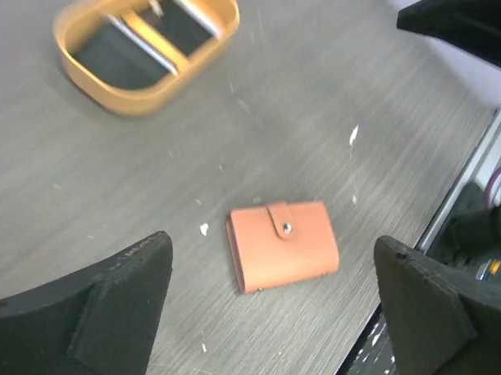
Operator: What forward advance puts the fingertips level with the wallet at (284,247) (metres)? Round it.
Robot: 0.10 metres
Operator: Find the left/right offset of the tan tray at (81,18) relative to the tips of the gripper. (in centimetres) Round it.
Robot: 18 centimetres to the left
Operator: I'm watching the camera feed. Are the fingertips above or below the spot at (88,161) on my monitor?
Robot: below
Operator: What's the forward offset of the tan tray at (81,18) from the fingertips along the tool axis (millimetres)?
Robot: 258 millimetres
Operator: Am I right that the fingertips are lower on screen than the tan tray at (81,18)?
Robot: yes
